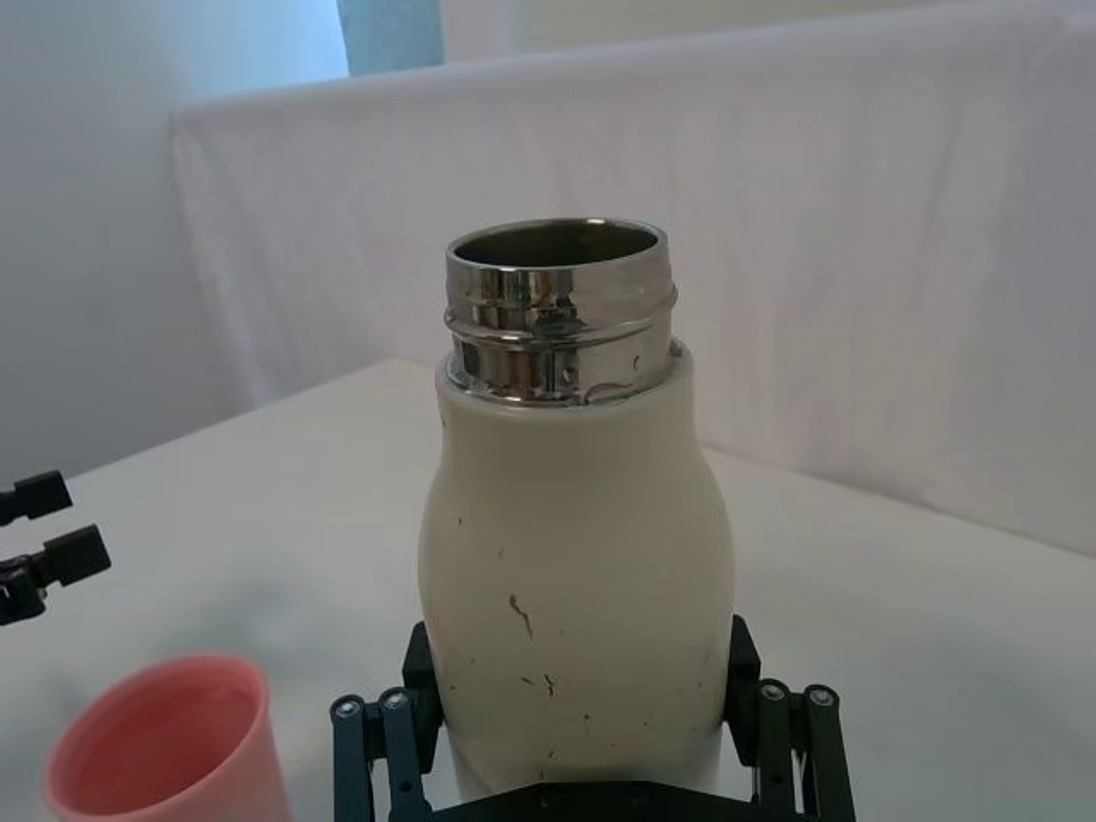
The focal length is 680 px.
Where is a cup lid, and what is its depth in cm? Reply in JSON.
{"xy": [161, 764], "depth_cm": 25.1}
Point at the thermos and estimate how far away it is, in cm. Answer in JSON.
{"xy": [574, 583], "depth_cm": 11.8}
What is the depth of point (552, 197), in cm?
54.6
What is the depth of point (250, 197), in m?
0.82
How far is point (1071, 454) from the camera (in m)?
0.39
